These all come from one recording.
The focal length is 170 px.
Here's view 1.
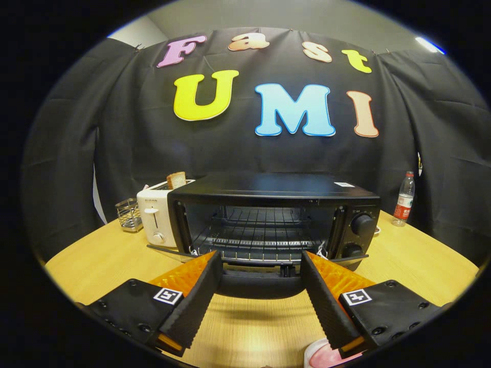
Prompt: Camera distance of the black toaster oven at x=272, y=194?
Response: 21.8 cm.

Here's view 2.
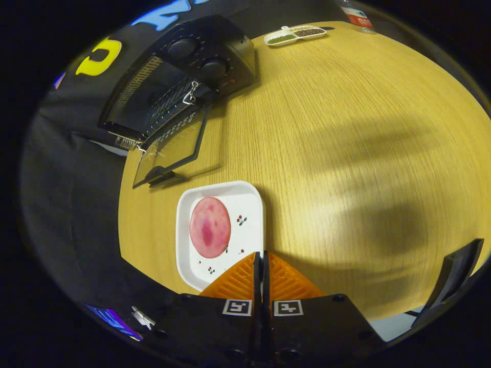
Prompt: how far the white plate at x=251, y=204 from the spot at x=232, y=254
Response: 6.7 cm.

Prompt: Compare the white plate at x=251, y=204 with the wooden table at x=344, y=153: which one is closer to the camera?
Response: The wooden table.

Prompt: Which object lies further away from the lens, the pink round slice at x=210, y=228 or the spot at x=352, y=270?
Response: The pink round slice at x=210, y=228.

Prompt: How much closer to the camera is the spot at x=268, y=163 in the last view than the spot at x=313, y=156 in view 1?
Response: 48.4 cm.

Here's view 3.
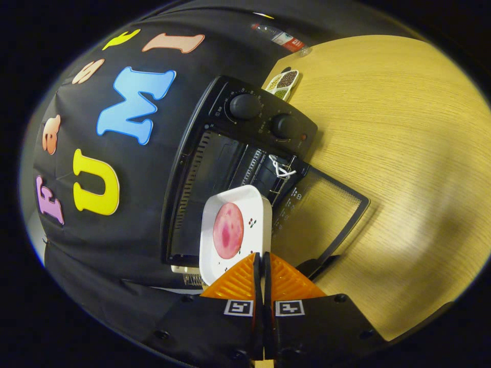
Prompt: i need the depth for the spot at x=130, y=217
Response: 60.3 cm.

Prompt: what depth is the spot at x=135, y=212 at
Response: 60.8 cm.

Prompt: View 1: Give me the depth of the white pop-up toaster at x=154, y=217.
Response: 33.2 cm.

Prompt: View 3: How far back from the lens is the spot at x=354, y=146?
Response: 18.0 cm.

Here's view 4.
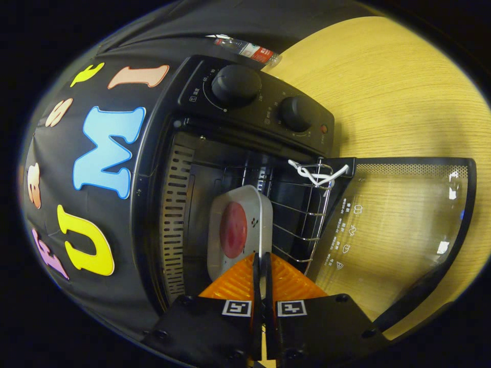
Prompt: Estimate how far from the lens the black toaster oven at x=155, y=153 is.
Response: 9.7 cm.

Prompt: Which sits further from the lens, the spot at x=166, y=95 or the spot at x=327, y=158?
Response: The spot at x=327, y=158.

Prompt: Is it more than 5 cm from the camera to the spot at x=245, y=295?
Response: Yes.

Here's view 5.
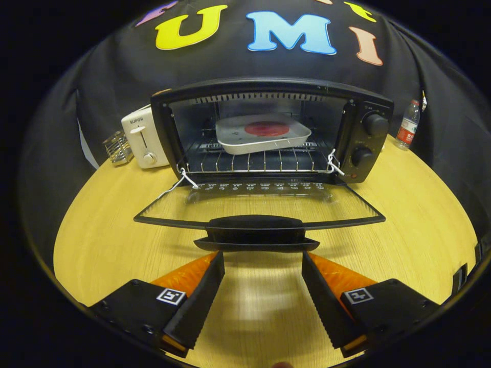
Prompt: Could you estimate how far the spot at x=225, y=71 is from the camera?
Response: 48.9 cm.

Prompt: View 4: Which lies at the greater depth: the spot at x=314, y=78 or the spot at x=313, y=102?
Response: The spot at x=314, y=78.

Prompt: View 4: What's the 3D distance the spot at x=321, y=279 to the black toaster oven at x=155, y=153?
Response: 20.4 cm.

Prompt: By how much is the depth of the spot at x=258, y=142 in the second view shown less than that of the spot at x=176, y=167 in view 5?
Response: 4.9 cm.

